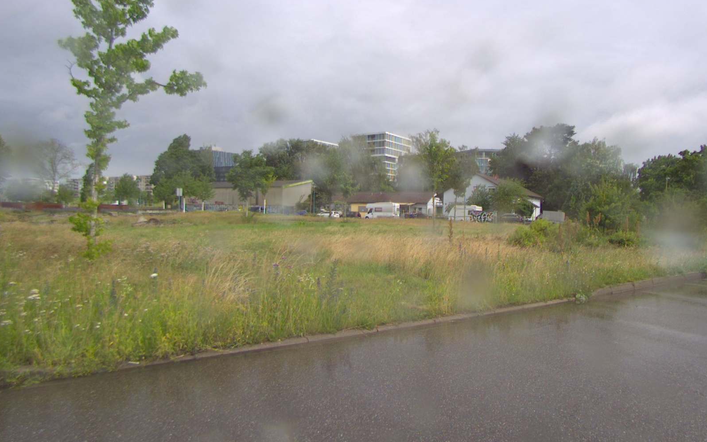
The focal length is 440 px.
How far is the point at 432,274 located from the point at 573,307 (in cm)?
283

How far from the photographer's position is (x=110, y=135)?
779 cm

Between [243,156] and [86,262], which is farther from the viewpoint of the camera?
[243,156]

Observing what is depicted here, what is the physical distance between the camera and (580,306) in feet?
28.3

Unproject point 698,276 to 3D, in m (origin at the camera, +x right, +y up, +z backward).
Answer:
(9.84, -1.52, -12.12)

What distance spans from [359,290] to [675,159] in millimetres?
62900

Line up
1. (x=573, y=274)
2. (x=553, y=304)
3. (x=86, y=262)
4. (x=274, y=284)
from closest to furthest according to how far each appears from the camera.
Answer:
(x=274, y=284)
(x=86, y=262)
(x=553, y=304)
(x=573, y=274)

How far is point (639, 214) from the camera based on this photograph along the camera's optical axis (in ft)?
65.4

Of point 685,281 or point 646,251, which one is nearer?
point 685,281

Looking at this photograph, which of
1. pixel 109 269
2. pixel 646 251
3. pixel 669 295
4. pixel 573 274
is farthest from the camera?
pixel 646 251

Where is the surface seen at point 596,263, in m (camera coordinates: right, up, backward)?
(5.44, -0.91, -9.60)

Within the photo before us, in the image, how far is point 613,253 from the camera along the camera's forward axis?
39.4 feet

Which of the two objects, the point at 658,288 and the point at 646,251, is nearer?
the point at 658,288

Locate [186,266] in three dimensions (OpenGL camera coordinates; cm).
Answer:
(-300, -78, -797)

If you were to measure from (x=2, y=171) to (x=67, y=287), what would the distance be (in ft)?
139

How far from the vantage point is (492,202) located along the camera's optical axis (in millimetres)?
65033

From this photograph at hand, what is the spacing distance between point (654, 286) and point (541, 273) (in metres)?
4.14

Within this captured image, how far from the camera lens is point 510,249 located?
35.8 feet

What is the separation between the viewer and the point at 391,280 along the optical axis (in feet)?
27.8

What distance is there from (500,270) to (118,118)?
7.79 metres

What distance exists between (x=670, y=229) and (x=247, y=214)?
2755 centimetres

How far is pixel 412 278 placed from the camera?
28.0 feet

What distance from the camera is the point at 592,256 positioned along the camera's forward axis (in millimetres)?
11647
